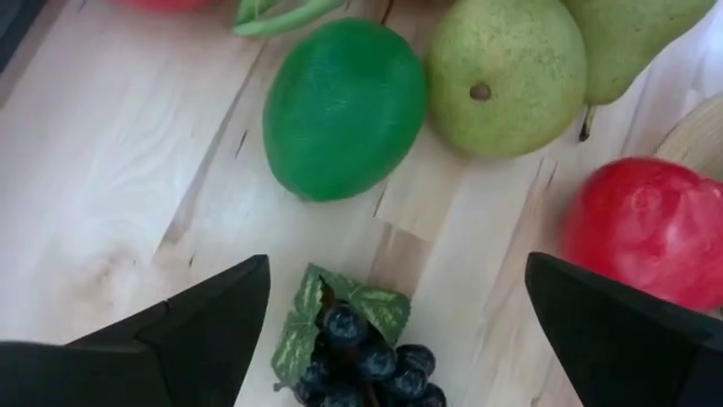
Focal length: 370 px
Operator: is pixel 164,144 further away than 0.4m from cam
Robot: no
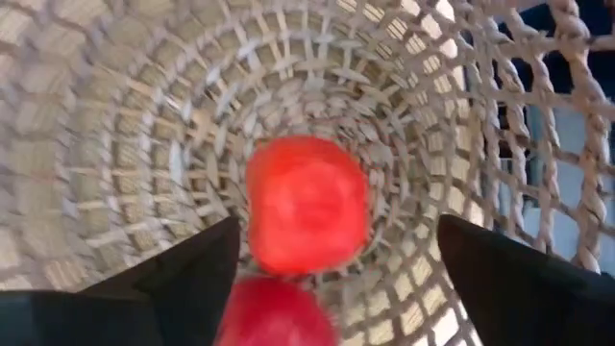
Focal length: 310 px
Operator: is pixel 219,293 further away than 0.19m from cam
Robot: no
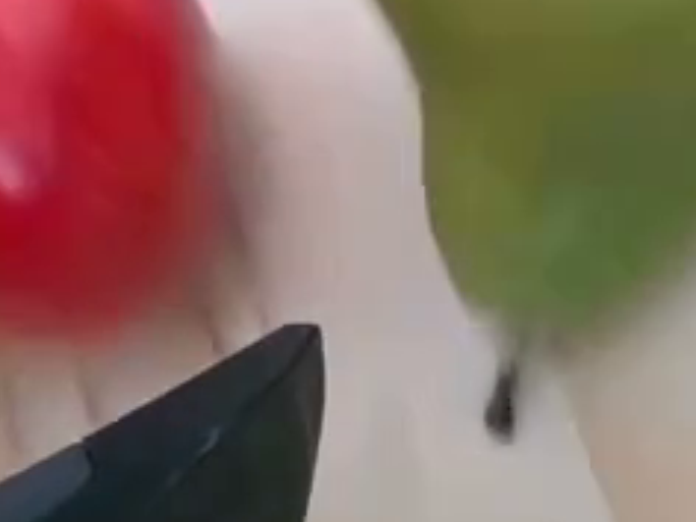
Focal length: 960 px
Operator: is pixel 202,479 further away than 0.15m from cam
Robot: no
